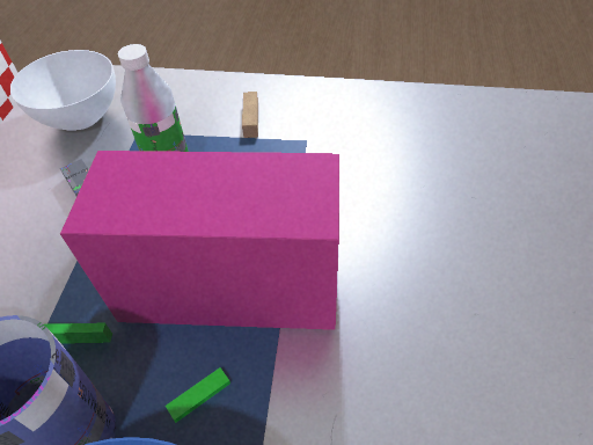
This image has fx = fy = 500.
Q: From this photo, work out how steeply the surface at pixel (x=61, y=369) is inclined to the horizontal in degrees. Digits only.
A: 89
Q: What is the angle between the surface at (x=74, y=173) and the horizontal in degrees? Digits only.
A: 0
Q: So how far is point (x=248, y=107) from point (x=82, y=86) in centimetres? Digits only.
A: 27
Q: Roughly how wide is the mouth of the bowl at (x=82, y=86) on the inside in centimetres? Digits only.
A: 14
